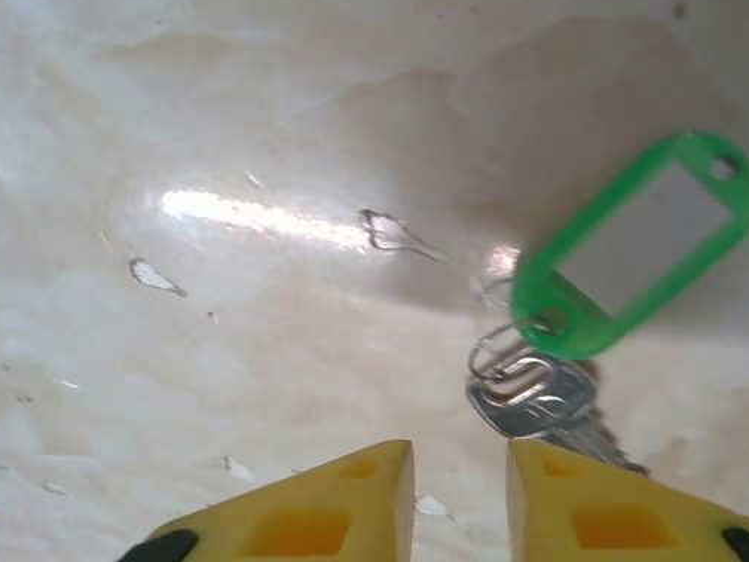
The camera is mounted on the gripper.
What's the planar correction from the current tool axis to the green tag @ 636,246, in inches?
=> right 1.2 in, up 1.1 in
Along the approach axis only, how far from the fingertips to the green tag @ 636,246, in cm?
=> 2.4 cm
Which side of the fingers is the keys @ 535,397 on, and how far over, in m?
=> right 0.016 m
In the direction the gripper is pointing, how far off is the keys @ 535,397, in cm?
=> 2.7 cm
